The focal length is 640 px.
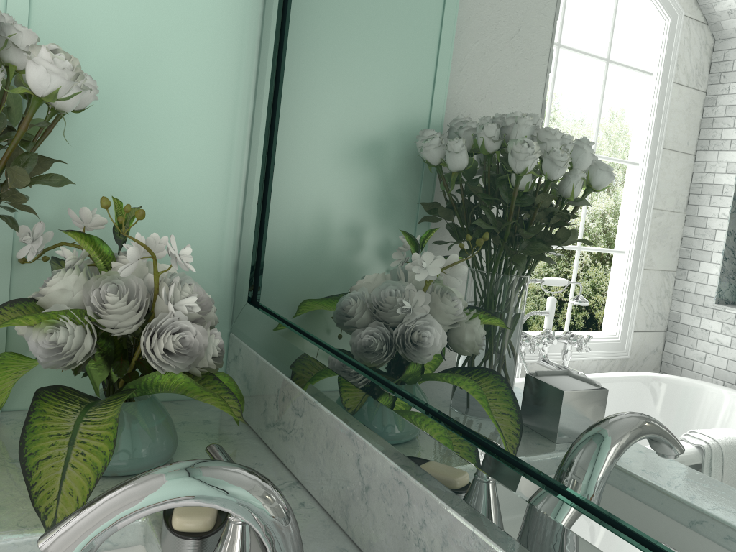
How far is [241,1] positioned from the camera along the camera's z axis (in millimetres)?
1176

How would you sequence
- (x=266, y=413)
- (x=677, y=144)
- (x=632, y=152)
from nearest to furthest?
(x=677, y=144) < (x=632, y=152) < (x=266, y=413)

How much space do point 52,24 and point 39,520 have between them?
0.75m

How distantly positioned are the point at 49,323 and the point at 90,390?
0.37m

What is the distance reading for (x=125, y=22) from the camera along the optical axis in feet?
3.56

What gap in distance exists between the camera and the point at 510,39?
0.62m

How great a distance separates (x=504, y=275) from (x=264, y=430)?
2.03ft

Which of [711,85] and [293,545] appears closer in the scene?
[711,85]

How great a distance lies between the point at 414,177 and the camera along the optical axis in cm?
75

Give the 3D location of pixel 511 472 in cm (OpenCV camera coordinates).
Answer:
(13, 20, 57)

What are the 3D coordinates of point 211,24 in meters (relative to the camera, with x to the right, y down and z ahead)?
(-0.28, -0.41, 1.15)

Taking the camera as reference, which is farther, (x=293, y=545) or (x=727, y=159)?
(x=293, y=545)

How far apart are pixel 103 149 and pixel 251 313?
1.25 feet

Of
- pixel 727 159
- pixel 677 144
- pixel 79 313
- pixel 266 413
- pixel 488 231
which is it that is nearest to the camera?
pixel 727 159

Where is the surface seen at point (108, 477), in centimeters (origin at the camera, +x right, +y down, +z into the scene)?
(-36, 32, 89)

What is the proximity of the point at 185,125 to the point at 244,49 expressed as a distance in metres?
0.18

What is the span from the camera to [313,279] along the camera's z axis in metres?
0.97

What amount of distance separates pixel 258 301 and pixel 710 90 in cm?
87

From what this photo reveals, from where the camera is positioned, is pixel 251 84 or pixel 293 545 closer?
pixel 293 545

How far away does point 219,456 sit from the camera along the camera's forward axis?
2.41ft

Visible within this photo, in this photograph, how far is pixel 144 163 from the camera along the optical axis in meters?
1.13

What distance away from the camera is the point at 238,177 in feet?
4.00

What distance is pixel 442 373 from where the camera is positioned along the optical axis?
0.69 meters
